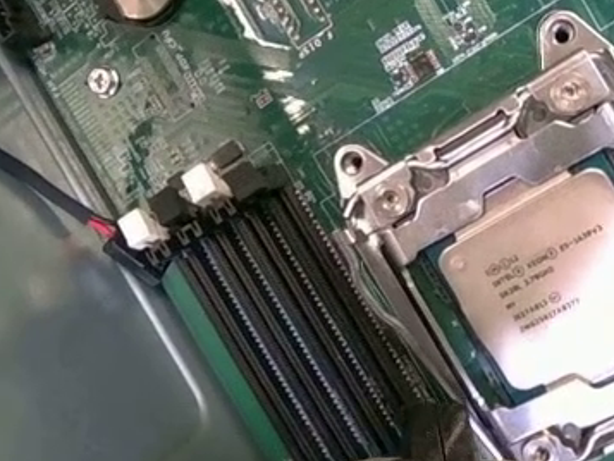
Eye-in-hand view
### Compute the norm of the vector from the cpu at pixel <571, 288> to pixel <165, 205>.
Between the cpu at pixel <571, 288> and pixel <165, 205>, the distance is 0.094 m.

### What is the distance between the camera and the cpu at pixel <571, 288>?
The range from the camera to the cpu at pixel <571, 288> is 0.144 m.

### The socket at pixel <403, 190> is less than 0.3 m from camera, true? Reply YES or NO.
YES.

### Pixel <375, 66> is how far from the camera?
Seen from the camera, pixel <375, 66> lies at a depth of 0.160 m.

### Where along the depth axis is pixel <592, 207>, counting from the camera?
Pixel <592, 207> is at a depth of 0.141 m.

### Find the distance between pixel <575, 348> and the camera.
The estimated depth of pixel <575, 348> from the camera is 0.146 m.

### What depth would a depth sensor at the camera report for pixel <165, 205>?
The range from the camera to pixel <165, 205> is 0.161 m.

### What is the depth value of pixel <435, 313>?
The camera depth at pixel <435, 313> is 0.161 m.

